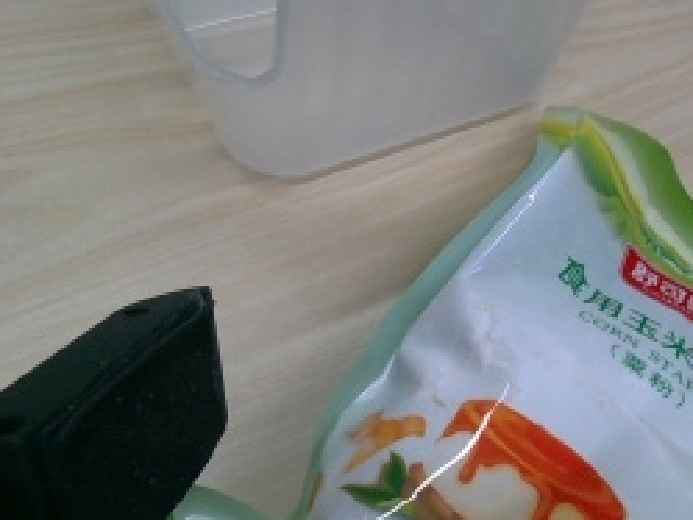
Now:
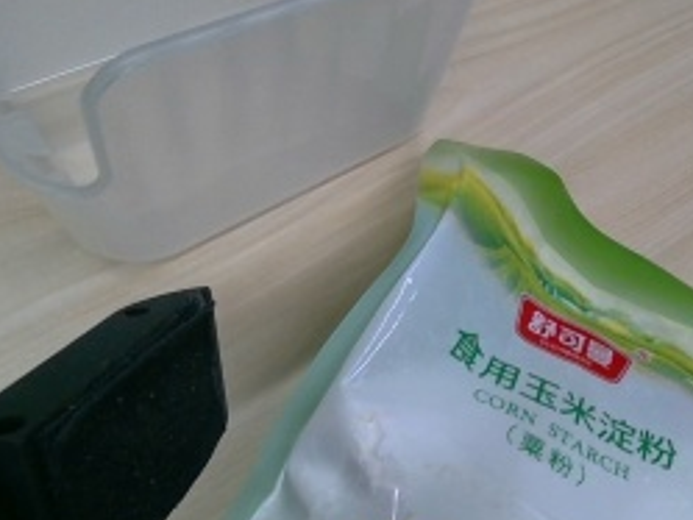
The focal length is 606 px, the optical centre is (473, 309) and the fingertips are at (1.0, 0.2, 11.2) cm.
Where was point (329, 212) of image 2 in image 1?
[448, 160]
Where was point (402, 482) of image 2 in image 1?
[512, 363]
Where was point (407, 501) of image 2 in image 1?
[517, 379]
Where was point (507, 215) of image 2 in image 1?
[620, 169]
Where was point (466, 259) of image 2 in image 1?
[580, 196]
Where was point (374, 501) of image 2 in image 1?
[484, 376]
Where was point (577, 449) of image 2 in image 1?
[677, 377]
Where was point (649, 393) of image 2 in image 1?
out of view
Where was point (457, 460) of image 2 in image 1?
[564, 357]
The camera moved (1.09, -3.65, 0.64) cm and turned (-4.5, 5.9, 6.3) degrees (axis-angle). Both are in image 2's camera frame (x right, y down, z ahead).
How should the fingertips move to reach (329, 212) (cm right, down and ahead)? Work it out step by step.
Match in image 1: (448, 160)
Lens distortion: small
Corrected for the turn = (448, 160) rotated by (4.5, -5.9, -6.3) degrees = (364, 114)
Shift in y = 114 - 212 = -98 px
Pixels from centre = 114 - 309 = -195 px
Depth = (focal length * move down - pixels from centre * move ahead) / shift = (606 * (-3.65) - (-195) * 0.64) / (-98) = (-2211.9 - (-124.8)) / (-98) = -2087.1 / (-98) = 21.3 cm
Right of the camera = (x - centre x) * depth / focal length = (329 - 473) * 21.3 / 606 = -5.1 cm
Down from the camera = (y - centre y) * depth / focal length = (212 - 309) * 21.3 / 606 = -3.4 cm
From the fingertips = (right, down, depth) - fingertips = (-5.1, -3.4, 21.3) - (1.0, 0.2, 11.2) = (-6.1, -3.6, 10.1) cm
Is that point where the fingertips would close? no
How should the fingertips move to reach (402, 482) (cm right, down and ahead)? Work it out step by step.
Match in image 1: (512, 363)
Lens distortion: small
Corrected for the turn = (512, 363) rotated by (4.5, -5.9, -6.3) degrees = (453, 314)
Shift in y = 314 - 482 = -168 px
Pixels from centre = 314 - 309 = 5 px
Depth = (focal length * move down - pixels from centre * move ahead) / shift = (606 * (-3.65) - 5 * 0.64) / (-168) = (-2211.9 - 3.2) / (-168) = -2215.1 / (-168) = 13.2 cm
Right of the camera = (x - centre x) * depth / focal length = (402 - 473) * 13.2 / 606 = -1.5 cm
Down from the camera = (y - centre y) * depth / focal length = (482 - 309) * 13.2 / 606 = 3.8 cm
From the fingertips = (right, down, depth) - fingertips = (-1.5, 3.8, 13.2) - (1.0, 0.2, 11.2) = (-2.5, 3.6, 2.0) cm
Is that point where the fingertips would close? no
